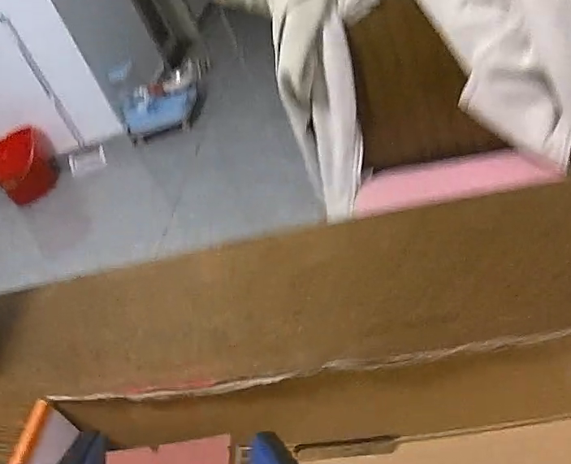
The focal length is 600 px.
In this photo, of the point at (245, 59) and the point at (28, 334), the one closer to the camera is the point at (28, 334).
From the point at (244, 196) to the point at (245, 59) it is 137 centimeters.
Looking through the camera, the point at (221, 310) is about 45 centimeters away.
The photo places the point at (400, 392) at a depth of 28 centimeters.
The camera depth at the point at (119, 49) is 285 centimeters.
